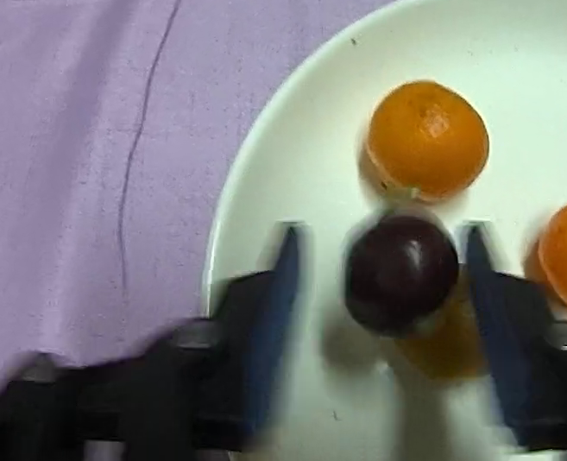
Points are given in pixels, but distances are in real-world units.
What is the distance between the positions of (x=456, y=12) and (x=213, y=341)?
0.16 metres

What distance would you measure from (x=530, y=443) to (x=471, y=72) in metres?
0.16

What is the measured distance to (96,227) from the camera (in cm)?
18.7

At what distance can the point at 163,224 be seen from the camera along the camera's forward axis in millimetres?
188

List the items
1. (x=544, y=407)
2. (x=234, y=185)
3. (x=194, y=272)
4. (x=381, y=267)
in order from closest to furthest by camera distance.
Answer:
1. (x=544, y=407)
2. (x=381, y=267)
3. (x=234, y=185)
4. (x=194, y=272)

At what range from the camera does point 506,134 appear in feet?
0.63

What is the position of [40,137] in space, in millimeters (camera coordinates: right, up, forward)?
(-102, 33, 203)

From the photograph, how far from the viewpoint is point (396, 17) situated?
180 millimetres

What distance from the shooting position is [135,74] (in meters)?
0.21

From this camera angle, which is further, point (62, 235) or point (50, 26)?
point (50, 26)

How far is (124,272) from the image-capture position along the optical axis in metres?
0.18

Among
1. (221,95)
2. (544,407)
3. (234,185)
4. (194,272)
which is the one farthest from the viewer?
(221,95)

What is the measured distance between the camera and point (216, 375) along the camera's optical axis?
0.08 m

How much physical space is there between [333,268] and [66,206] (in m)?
0.10

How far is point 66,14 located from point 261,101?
0.11 metres

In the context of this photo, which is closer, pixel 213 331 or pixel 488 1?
pixel 213 331

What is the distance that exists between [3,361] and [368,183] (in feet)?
0.49

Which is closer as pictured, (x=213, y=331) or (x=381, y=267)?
(x=213, y=331)

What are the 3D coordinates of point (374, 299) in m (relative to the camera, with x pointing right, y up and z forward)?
(0.020, -0.016, 0.121)

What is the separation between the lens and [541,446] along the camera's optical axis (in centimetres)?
6.9

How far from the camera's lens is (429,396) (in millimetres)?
163

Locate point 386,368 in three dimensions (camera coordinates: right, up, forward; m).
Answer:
(0.031, -0.045, 0.166)

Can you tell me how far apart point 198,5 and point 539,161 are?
0.16 m
